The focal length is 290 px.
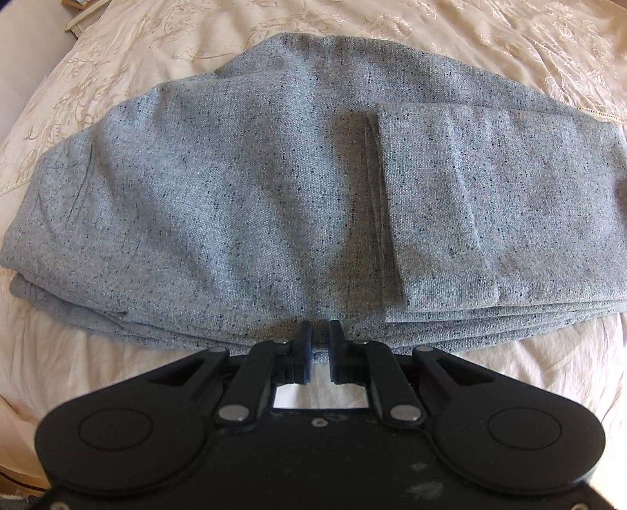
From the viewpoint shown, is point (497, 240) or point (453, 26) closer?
point (497, 240)

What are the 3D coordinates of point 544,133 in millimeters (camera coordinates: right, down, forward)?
(177, -98, 166)

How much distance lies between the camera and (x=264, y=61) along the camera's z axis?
7.85 inches

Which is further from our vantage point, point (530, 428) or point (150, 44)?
point (150, 44)

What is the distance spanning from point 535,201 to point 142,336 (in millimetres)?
284

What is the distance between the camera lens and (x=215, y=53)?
23.3 centimetres

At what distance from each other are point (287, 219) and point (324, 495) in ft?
0.51

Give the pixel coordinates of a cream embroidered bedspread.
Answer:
[509,31]

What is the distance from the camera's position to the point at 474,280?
0.14m

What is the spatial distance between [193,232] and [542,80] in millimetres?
362

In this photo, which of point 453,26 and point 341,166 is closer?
point 341,166

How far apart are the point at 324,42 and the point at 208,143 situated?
129mm

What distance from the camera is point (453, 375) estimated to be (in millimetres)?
75

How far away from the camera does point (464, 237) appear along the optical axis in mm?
155

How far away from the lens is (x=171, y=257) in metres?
0.17

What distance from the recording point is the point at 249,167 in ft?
0.61

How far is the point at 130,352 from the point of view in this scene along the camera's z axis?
16.0 cm

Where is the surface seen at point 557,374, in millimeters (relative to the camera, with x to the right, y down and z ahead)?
(158, 79, 136)
